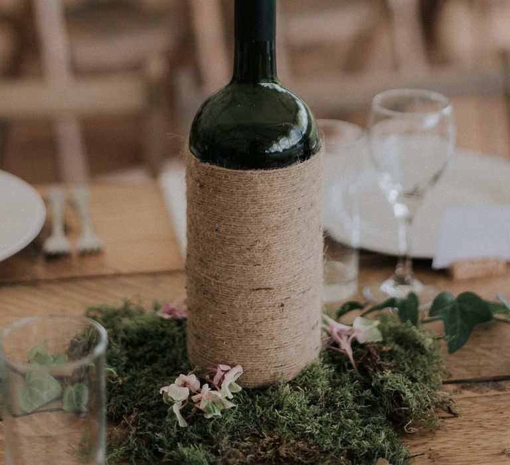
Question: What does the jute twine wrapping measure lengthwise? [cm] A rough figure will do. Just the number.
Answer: 14

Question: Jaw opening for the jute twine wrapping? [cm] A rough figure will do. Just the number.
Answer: 9

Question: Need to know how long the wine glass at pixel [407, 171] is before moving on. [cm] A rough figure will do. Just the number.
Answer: 16

